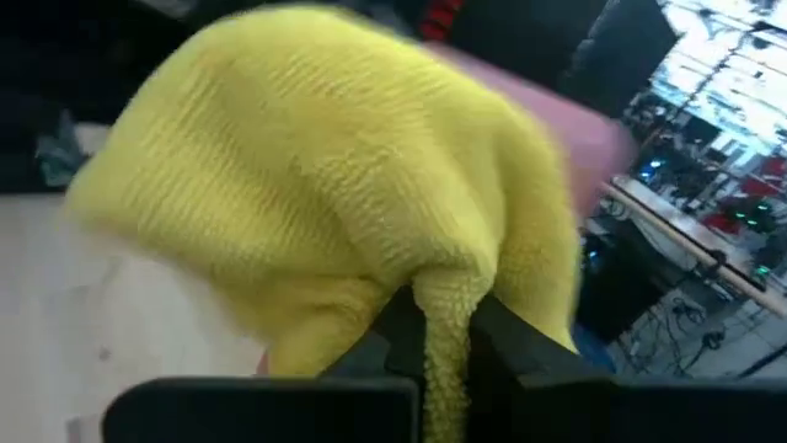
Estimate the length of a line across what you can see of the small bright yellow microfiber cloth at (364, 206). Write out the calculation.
True span ≈ 8.0 cm
Opposite edges: (267, 337), (463, 75)
Apparent span = √((463 - 267)² + (337 - 75)²) = 327 px
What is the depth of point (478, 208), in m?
0.09
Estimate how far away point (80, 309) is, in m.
0.43
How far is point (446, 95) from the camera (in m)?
0.09
